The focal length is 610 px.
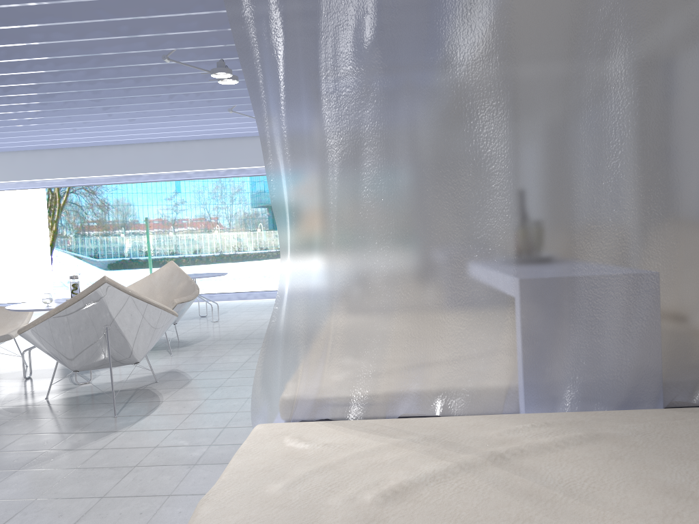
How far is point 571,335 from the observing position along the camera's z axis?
181 cm

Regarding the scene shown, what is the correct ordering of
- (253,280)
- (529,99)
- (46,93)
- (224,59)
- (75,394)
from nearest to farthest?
(529,99) < (75,394) < (224,59) < (46,93) < (253,280)

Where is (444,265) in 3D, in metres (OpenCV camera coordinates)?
(0.28, 0.01, 1.80)

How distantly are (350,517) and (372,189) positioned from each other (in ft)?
3.19

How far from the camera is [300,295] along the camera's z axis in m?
1.77

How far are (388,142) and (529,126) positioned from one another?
40 cm

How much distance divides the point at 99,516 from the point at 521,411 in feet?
4.74

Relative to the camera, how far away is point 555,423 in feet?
4.95

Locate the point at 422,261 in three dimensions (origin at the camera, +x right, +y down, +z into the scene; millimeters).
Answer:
(214, -1, 1783)

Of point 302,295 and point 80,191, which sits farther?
point 80,191

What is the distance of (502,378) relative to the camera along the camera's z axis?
175 centimetres

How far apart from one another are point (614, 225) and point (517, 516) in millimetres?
1011

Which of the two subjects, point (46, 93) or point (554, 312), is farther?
point (46, 93)

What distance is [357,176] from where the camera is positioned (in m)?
1.79

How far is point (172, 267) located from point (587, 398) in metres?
4.48

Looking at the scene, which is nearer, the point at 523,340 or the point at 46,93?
the point at 523,340

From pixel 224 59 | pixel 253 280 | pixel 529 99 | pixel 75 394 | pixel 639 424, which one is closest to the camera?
pixel 639 424

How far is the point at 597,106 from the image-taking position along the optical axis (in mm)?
1757

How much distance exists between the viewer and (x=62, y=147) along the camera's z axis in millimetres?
9156

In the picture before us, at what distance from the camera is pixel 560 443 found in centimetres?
135

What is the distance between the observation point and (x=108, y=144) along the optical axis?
9125 mm

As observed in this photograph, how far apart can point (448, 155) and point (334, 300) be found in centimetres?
55

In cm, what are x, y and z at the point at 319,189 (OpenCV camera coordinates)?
(-9, -22, 180)
